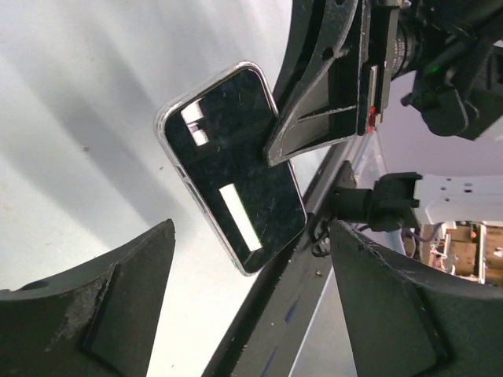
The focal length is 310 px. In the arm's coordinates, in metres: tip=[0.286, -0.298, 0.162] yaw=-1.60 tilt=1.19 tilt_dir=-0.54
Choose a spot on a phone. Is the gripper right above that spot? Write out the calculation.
Phone: pixel (214, 131)
Spot straight below the gripper: (106, 221)
Error right in the image: about 0.010 m
Error up in the image: about 0.056 m
Image right, in the arm's axes = (cos(yaw), sin(yaw)) = (cos(-1.60), sin(-1.60)) = (-0.029, -1.000)
Image up, in the arm's axes = (-sin(yaw), cos(yaw)) = (1.000, -0.029)
Move = error right * image right + error up * image up = 0.010 * (-0.029, -1.000) + 0.056 * (1.000, -0.029) = (0.056, -0.012) m
Goal = tip + move = (0.286, -0.298) + (0.056, -0.012) = (0.342, -0.310) m
Distance to move = sqrt(0.056^2 + (-0.012)^2) = 0.057 m
Lined up (within 0.02 m)? 0.057 >= 0.02, so no
